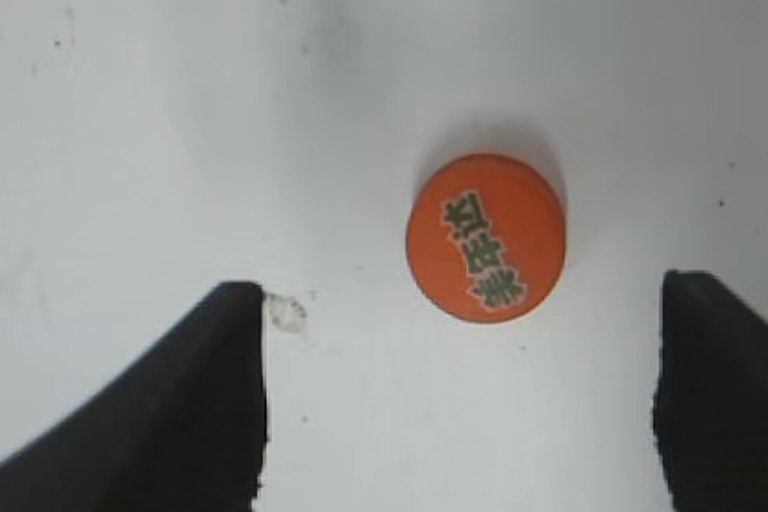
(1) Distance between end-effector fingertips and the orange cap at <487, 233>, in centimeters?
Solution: Around 3.5 cm
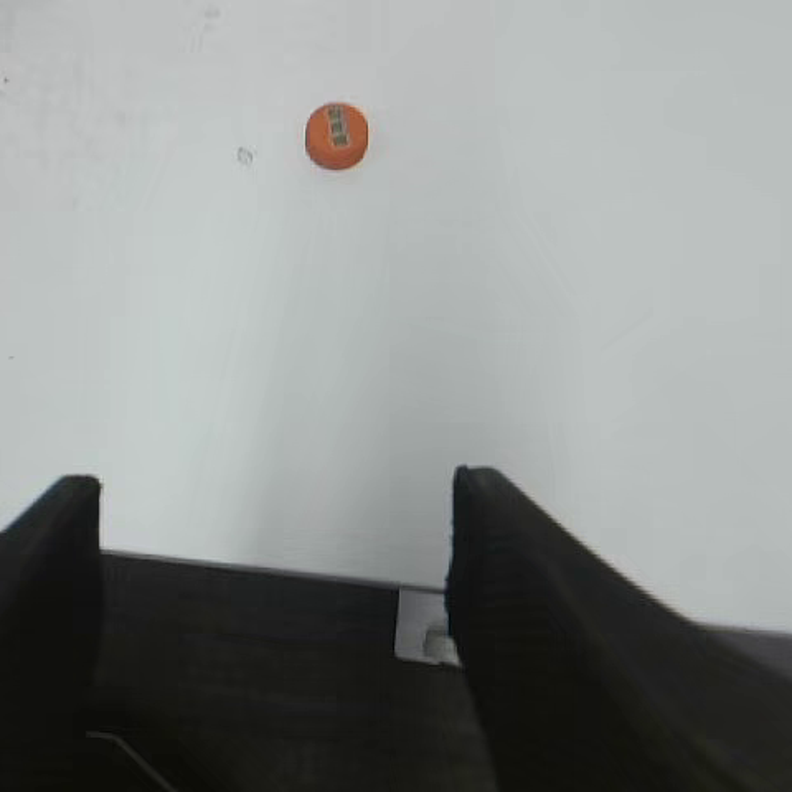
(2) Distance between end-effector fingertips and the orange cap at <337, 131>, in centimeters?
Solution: Around 28.2 cm
